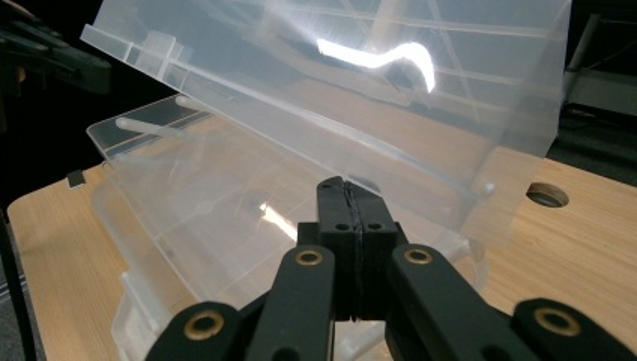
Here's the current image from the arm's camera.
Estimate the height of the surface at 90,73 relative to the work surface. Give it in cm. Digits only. 20.9
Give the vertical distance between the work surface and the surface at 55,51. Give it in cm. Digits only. 22.2
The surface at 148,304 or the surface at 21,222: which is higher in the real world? surface at 148,304
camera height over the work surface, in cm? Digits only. 28.7
